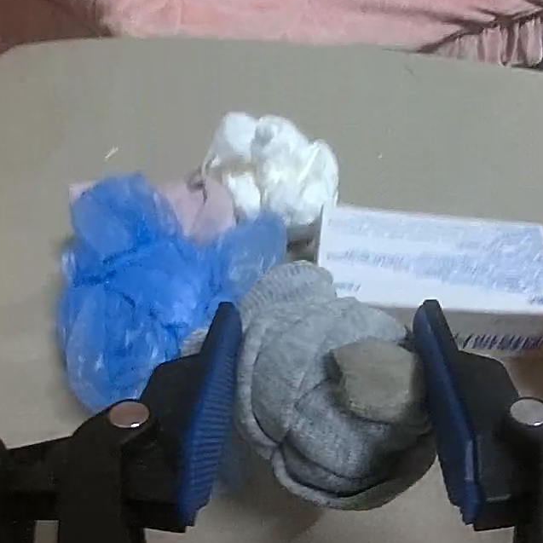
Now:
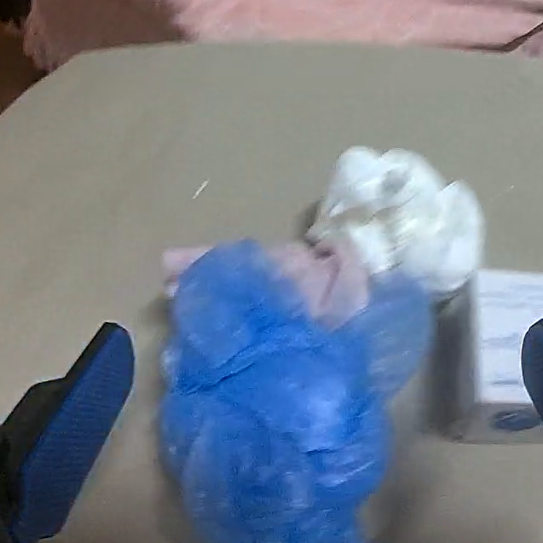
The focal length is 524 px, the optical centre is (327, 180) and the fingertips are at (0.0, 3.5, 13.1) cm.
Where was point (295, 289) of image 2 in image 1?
[172, 211]
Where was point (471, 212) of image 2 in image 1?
[329, 164]
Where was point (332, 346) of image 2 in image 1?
[199, 255]
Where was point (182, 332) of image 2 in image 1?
[78, 237]
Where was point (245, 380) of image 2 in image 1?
[124, 273]
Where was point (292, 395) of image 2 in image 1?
[158, 281]
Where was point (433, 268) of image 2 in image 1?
[292, 206]
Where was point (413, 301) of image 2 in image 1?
[271, 229]
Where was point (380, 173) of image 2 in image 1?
[253, 130]
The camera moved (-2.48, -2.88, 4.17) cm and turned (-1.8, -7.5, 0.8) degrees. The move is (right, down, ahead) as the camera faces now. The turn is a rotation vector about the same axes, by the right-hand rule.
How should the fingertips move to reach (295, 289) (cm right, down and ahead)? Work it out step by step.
Match in image 1: (172, 211)
Lens distortion: small
Without the rotation = (172, 211) rotated by (1.8, 7.5, -0.8) degrees = (245, 195)
Shift in y = 195 − 289 = -94 px
Pixels from centre = 195 − 180 = 15 px
Depth = (focal length × move down − pixels from centre × move ahead) ÷ shift = (524 × (-2.88) − 15 × 4.17) ÷ (-94) = (-1509.12 − 62.55) ÷ (-94) = -1571.67 ÷ (-94) = 16.7 cm
Right of the camera = (x − centre x) × depth ÷ focal length = (295 − 327) × 16.7 ÷ 524 = -1.0 cm
Down from the camera = (y − centre y) × depth ÷ focal length = (289 − 180) × 16.7 ÷ 524 = 3.5 cm
Offset = (right, down, depth) − fingertips = (-1.0, 3.5, 16.7) − (0.0, 3.5, 13.1) = (-1.0, 0.0, 3.6) cm
If I closed now, would that point be between the fingertips? no
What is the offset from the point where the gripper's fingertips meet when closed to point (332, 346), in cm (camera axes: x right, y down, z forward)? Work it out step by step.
Match in image 1: (199, 255)
Lens distortion: small
Without the rotation = (199, 255) rotated by (1.8, 7.5, -0.8) degrees = (271, 238)
Shift in y = 238 − 346 = -108 px
Pixels from centre = 238 − 180 = 58 px
Depth = (focal length × move down − pixels from centre × move ahead) ÷ shift = (524 × (-2.88) − 58 × 4.17) ÷ (-108) = (-1509.12 − 241.86) ÷ (-108) = -1750.98 ÷ (-108) = 16.2 cm
Right of the camera ≈ 0.2 cm
Down from the camera ≈ 5.3 cm
Offset = (right, down, depth) − fingertips = (0.2, 5.3, 16.2) − (0.0, 3.5, 13.1) = (0.2, 1.8, 3.1) cm
If I closed now, would that point be between the fingertips? no
